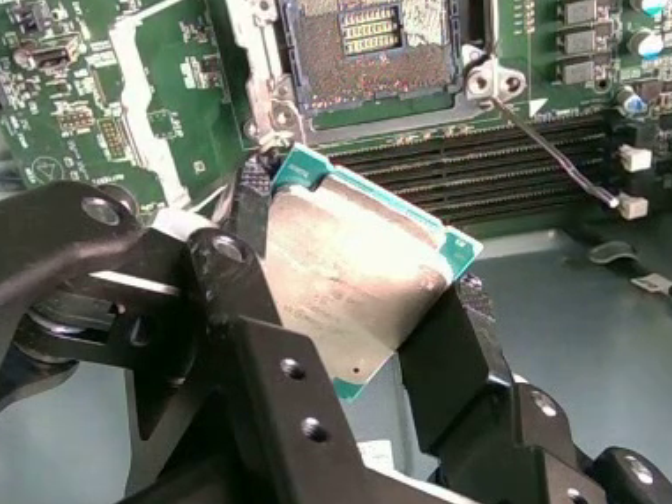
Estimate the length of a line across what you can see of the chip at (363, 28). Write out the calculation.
True span ≈ 5.7 cm
Opposite edges: (288, 41), (455, 13)
Apparent span = √((455 − 288)² + (41 − 13)²) = 169 px
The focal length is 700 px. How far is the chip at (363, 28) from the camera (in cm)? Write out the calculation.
Depth = focal length × true span / apparent span = 700 × 5.7 / 169 = 23.6 cm
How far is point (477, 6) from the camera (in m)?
0.234
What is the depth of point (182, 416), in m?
0.100
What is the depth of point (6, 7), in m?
0.238
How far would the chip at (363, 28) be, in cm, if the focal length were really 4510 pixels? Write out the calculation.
Depth = focal length × true span / apparent span = 4510 × 5.7 / 169 = 152.1 cm
